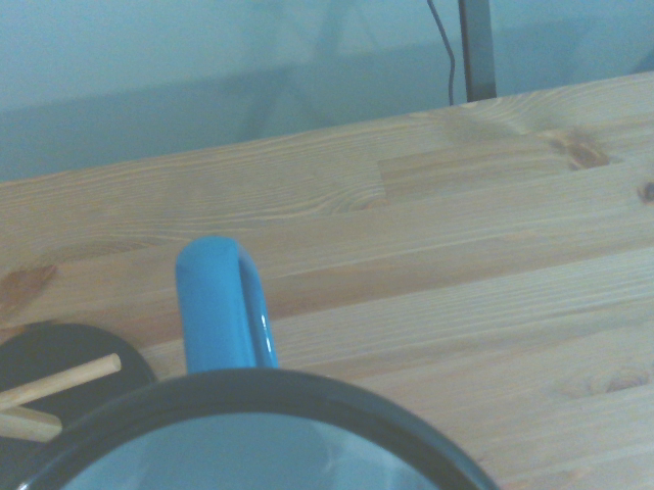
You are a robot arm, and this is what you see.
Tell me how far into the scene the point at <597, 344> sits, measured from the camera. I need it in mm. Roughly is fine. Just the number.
488
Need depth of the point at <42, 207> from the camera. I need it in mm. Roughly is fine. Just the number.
535
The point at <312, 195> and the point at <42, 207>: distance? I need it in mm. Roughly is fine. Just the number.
231
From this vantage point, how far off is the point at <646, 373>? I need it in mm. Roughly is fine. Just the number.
479
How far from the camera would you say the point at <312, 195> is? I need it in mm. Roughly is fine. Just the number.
538
